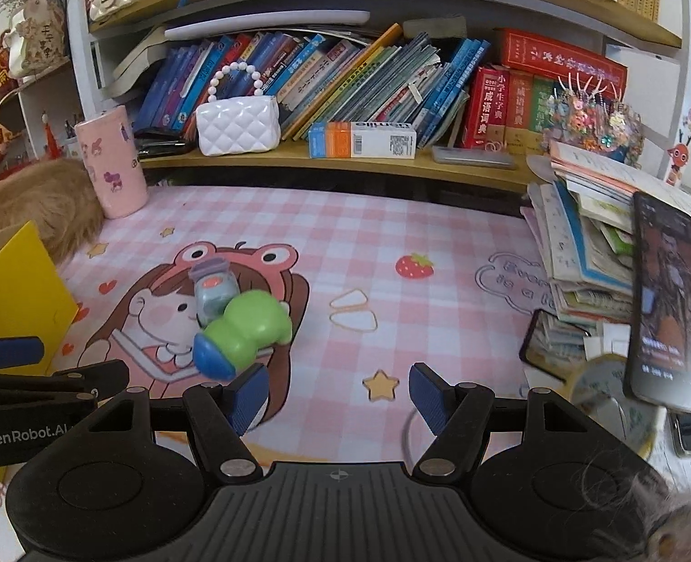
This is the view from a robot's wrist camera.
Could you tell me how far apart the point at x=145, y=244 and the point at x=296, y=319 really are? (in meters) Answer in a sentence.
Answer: Between the point at x=145, y=244 and the point at x=296, y=319, the distance is 0.241 meters.
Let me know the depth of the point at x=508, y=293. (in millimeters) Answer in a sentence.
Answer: The camera is separated from the point at x=508, y=293 by 298 millimeters.
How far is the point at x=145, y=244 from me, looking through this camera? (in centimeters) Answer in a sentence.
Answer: From the lens, the point at x=145, y=244 is about 36.9 centimeters away.
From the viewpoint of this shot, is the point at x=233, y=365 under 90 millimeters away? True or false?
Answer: false
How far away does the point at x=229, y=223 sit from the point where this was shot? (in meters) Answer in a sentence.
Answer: In this image, the depth of the point at x=229, y=223 is roughly 0.394 meters.
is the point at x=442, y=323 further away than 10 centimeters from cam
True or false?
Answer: true
